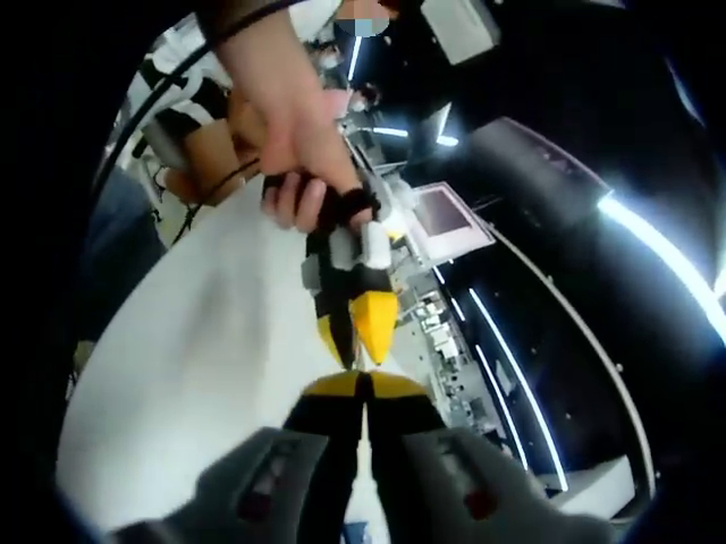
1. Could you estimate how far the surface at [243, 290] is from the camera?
19.5 centimetres.
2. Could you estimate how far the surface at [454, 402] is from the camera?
424.3 centimetres.
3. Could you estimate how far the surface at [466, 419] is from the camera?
395.0 centimetres.
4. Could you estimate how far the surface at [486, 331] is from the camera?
464.5 centimetres.
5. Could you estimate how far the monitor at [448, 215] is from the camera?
73.1 centimetres.
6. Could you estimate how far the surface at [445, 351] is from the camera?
466.4 centimetres.
